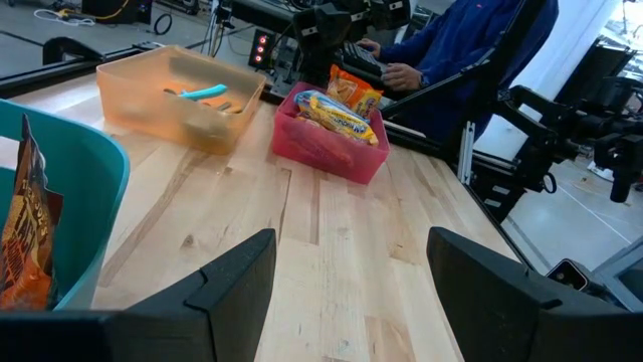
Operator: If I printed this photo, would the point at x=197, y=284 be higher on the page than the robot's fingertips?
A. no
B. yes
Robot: A
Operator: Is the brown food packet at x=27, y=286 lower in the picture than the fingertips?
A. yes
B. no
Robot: A
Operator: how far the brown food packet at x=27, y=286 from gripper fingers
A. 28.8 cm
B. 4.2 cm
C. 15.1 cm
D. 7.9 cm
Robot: C
